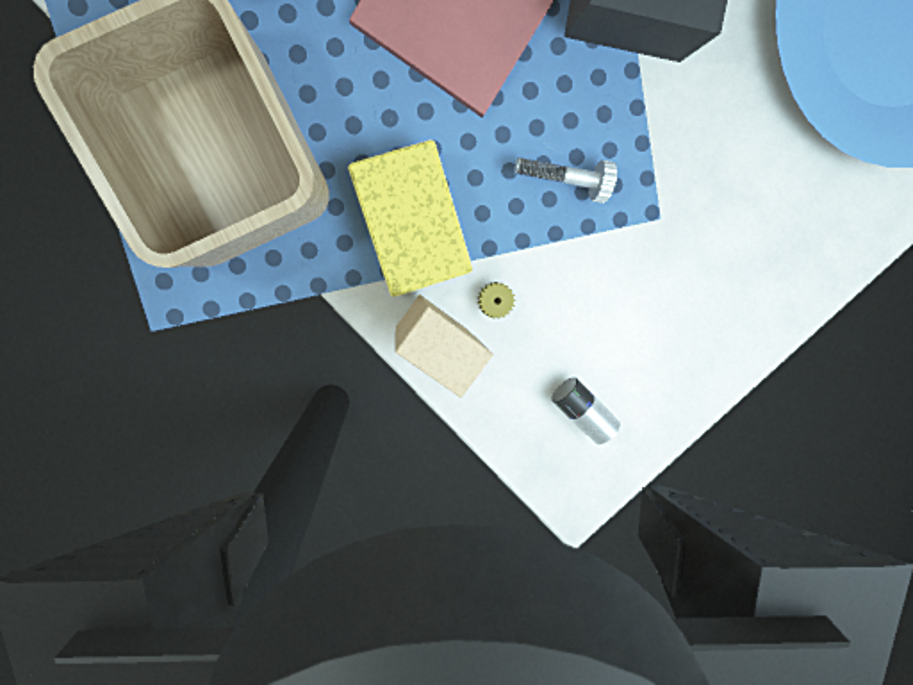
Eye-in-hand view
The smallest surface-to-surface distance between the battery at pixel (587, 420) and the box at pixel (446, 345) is 85 millimetres.
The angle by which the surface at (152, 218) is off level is 90 degrees.
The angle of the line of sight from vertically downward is 11 degrees.
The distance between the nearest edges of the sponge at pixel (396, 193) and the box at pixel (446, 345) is 6 millimetres.
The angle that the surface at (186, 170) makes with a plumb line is 90 degrees.
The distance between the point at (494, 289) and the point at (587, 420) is 120 millimetres.
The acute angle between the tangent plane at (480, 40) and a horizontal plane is 0 degrees.
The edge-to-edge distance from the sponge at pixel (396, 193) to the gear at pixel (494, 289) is 18 millimetres.
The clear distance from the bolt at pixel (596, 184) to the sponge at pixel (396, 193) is 51 millimetres.
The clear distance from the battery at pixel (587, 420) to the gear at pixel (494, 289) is 72 millimetres.
